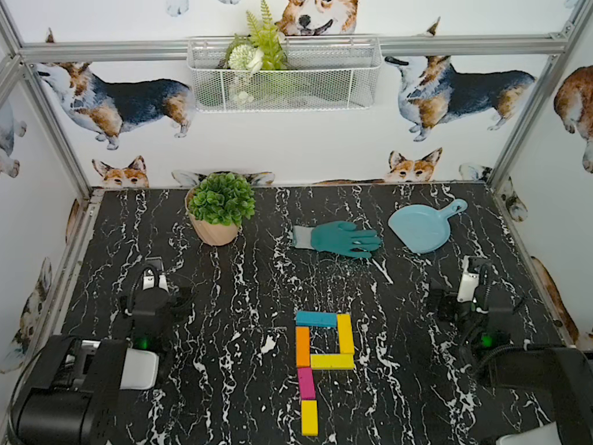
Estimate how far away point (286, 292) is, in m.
1.02
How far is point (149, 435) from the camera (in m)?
0.82
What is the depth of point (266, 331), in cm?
95.6
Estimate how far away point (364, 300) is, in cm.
100.1
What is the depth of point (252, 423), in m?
0.83
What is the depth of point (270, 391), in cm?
87.1
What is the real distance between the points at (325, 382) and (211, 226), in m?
0.43
